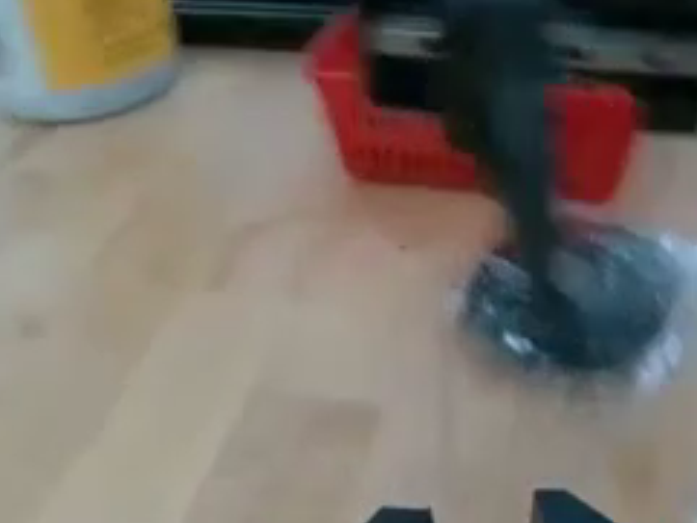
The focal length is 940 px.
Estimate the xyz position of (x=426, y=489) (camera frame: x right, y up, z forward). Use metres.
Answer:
(0.025, -0.071, 0.286)

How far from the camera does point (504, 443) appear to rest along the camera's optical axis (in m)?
0.300

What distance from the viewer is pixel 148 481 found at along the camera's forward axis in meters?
0.300

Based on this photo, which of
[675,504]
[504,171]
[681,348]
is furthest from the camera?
[681,348]

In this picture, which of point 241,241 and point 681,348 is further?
point 241,241

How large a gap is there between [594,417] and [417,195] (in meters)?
0.157

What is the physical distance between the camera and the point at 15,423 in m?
0.328

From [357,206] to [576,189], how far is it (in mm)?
97

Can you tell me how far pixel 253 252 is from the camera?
404 mm

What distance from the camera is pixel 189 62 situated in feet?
1.885

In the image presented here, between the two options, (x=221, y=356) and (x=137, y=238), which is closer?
(x=221, y=356)

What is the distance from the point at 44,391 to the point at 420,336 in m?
0.139

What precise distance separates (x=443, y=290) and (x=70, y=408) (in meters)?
0.147

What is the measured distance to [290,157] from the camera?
1.539 ft

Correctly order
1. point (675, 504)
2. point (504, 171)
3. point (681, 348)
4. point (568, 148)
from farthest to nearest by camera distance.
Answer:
1. point (568, 148)
2. point (681, 348)
3. point (675, 504)
4. point (504, 171)

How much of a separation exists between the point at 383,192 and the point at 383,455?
0.540 ft

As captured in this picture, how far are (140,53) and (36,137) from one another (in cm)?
7.1

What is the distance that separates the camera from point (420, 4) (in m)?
0.234

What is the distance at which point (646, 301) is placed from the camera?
343 millimetres

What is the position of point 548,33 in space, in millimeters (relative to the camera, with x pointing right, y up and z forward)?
(50, 56, 236)

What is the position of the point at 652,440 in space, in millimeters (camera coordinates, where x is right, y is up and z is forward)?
(99, -58, 296)

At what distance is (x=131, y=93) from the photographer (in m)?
0.522
